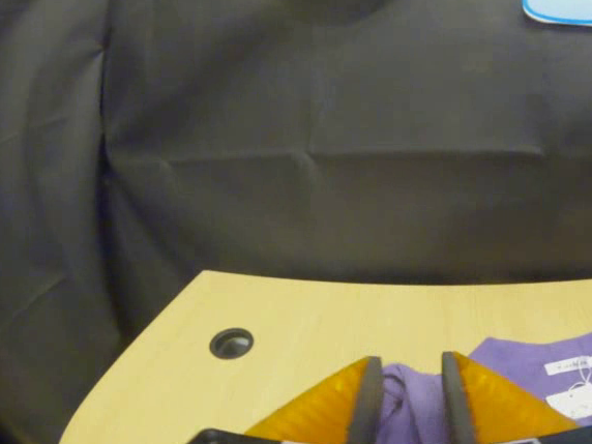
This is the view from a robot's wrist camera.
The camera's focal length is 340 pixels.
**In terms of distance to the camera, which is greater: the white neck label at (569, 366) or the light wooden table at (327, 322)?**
Farther: the light wooden table

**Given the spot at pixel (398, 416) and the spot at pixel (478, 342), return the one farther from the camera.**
I'd go with the spot at pixel (478, 342).

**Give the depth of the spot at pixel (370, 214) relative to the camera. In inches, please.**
Maybe 18.9in.

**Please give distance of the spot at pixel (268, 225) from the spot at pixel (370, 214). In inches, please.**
I'd say 7.5in.

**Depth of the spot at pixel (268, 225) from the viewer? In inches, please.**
23.1in or so.

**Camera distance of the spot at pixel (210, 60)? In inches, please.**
It's roughly 20.9in from the lens.

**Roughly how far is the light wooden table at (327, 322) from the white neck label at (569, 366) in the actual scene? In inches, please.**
About 11.8in apart.

